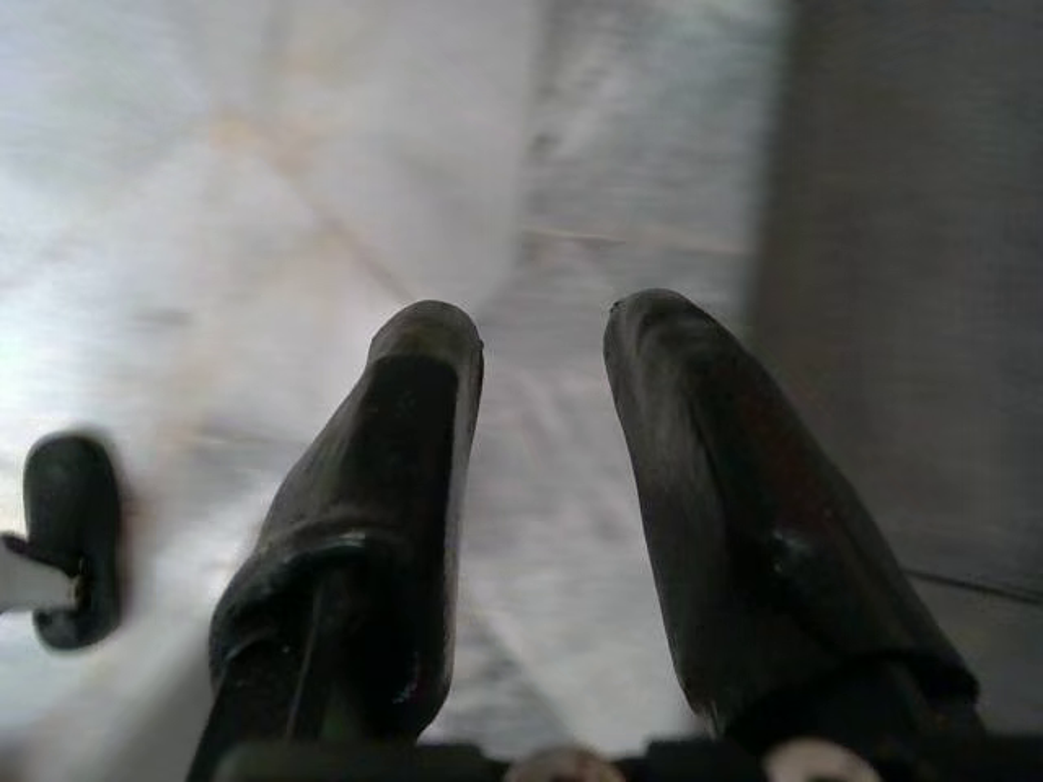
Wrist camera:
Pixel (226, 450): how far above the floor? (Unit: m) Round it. 0.00
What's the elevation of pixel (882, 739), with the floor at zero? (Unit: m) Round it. 0.59
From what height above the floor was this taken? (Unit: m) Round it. 0.65
